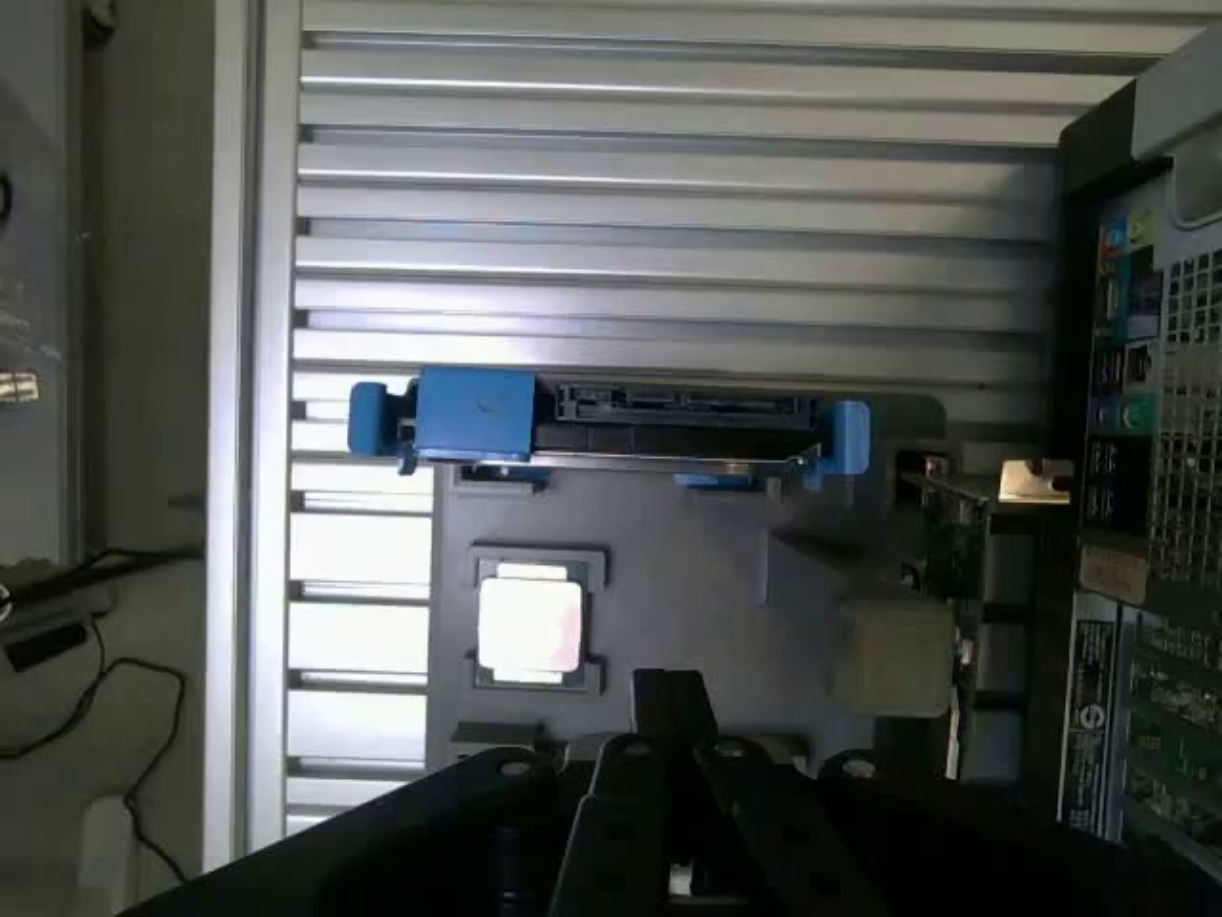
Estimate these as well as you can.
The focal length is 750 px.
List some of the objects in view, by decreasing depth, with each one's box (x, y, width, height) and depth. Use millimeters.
- black cable: [0, 617, 187, 268], 1211 mm
- beige plastic block: [832, 598, 123, 120], 182 mm

